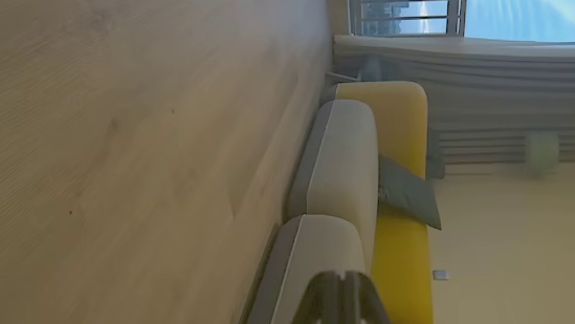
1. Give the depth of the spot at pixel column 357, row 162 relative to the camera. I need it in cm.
Depth: 243.8 centimetres.
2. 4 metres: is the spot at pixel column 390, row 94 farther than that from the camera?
no
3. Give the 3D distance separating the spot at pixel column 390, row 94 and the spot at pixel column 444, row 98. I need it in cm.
Estimated: 100.2 centimetres.
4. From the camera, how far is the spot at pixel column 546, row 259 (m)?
3.055 metres, roughly.
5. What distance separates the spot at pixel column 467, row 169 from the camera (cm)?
I'd estimate 419.6 centimetres.
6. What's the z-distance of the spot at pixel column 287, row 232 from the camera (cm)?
Roughly 197.9 centimetres.
